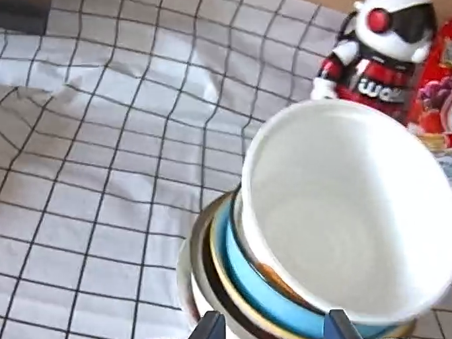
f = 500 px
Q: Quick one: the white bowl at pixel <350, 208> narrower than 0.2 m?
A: Yes.
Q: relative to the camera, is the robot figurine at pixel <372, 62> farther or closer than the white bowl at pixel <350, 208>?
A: Farther.
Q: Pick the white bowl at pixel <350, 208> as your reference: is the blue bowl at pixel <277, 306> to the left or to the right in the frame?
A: Left.
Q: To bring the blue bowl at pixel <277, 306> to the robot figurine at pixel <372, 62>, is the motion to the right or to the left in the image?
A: Right.
